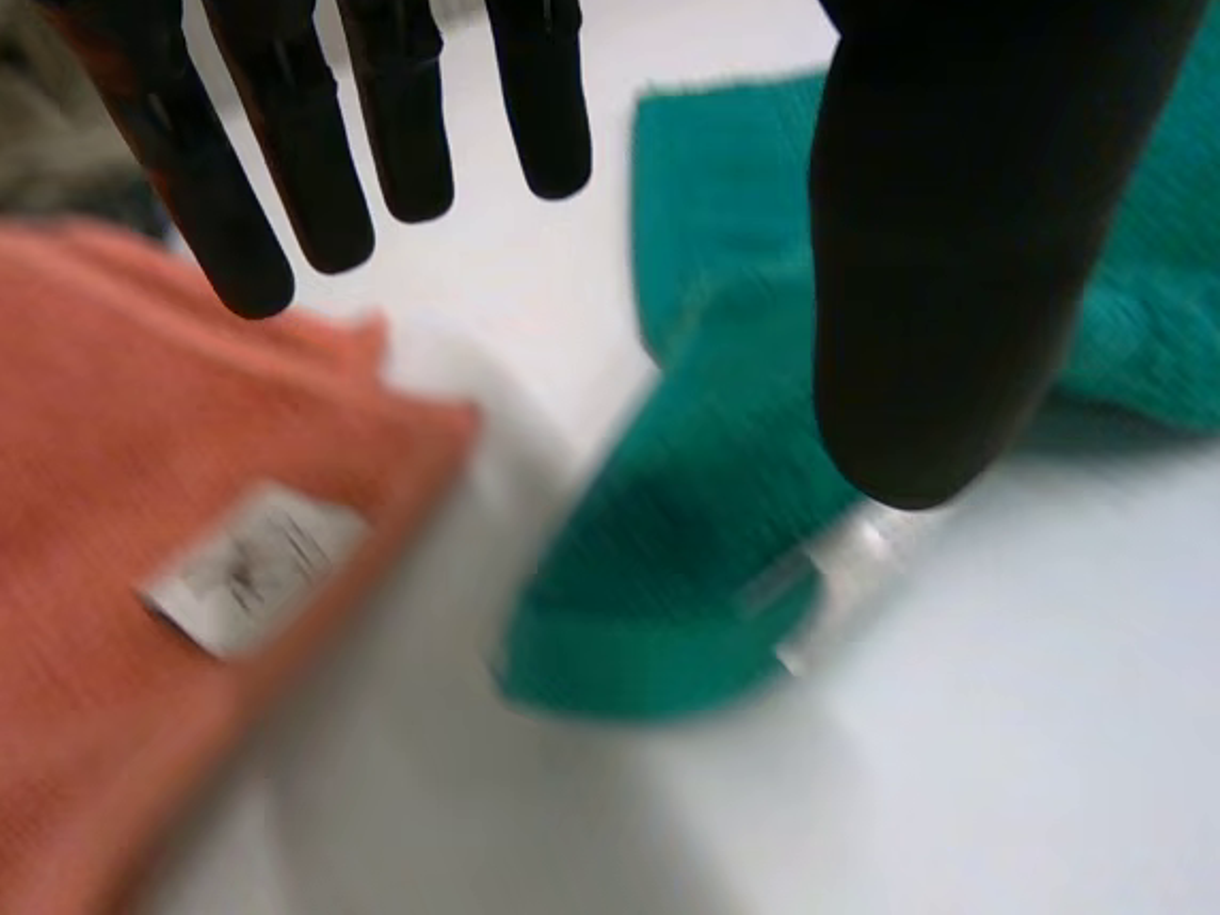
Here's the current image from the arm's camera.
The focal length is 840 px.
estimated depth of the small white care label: 20cm.
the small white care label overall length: 5cm.
